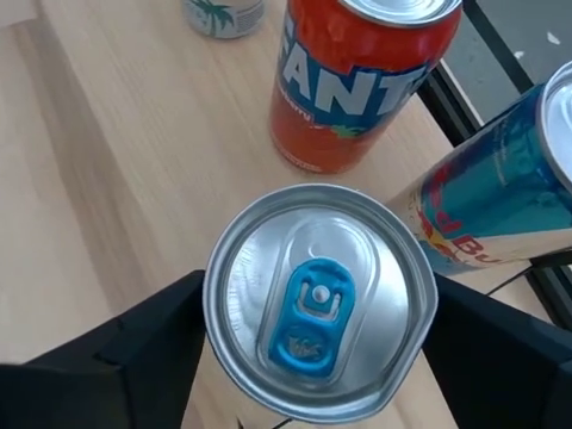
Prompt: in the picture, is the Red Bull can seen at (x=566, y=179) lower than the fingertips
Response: no

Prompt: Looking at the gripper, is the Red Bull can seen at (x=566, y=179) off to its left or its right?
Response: right

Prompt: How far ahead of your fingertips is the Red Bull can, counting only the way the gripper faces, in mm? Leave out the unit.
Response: 8

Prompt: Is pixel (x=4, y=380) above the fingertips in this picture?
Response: no

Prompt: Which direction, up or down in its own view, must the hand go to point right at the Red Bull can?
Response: up

